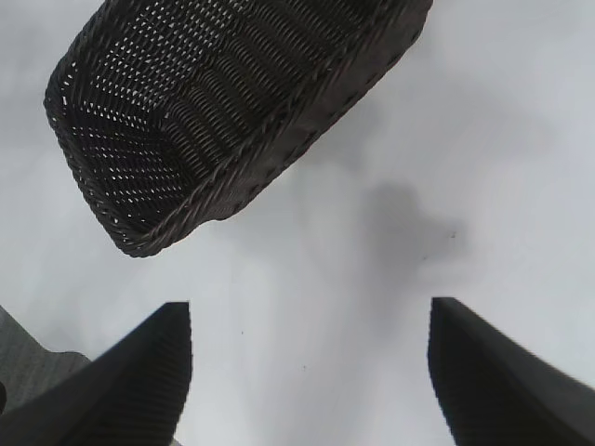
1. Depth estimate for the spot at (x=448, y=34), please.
Around 347 millimetres.
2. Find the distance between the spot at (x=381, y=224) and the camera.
Around 335 millimetres.
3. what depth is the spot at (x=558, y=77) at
Around 311 millimetres.
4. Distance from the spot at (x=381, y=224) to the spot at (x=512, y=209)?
Around 84 millimetres.
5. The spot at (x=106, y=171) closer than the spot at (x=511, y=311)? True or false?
False.
